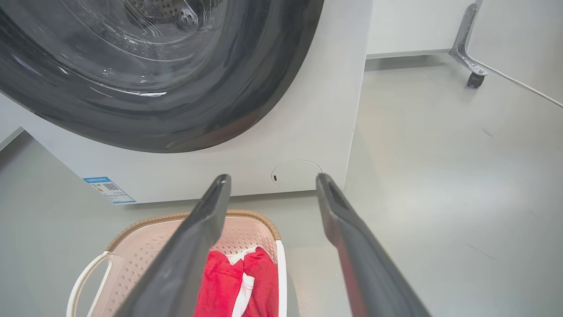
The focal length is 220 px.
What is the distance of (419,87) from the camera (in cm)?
82.5

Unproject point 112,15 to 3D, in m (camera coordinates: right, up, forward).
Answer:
(-0.231, 0.218, 0.286)

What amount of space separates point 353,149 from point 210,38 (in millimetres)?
479

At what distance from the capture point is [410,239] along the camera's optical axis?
440 millimetres

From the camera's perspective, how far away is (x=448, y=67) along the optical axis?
908 mm

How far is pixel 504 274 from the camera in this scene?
370 mm

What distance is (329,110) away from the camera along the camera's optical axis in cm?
35.9

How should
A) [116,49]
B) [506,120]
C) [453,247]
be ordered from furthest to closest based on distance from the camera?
1. [506,120]
2. [453,247]
3. [116,49]

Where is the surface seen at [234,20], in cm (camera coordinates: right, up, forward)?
(-5.7, 18.8, 26.2)

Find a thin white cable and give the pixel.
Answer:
(524, 85)

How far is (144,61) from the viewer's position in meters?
0.316

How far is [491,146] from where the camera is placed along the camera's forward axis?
1.907 ft

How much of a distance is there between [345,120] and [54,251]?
0.801 metres

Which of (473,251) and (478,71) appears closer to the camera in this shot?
(473,251)

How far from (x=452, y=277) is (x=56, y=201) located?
1.106 metres

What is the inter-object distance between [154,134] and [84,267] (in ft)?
1.413

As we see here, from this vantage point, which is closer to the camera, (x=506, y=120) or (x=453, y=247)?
(x=453, y=247)

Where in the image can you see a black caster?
(475, 80)

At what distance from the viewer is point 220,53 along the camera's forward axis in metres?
0.288
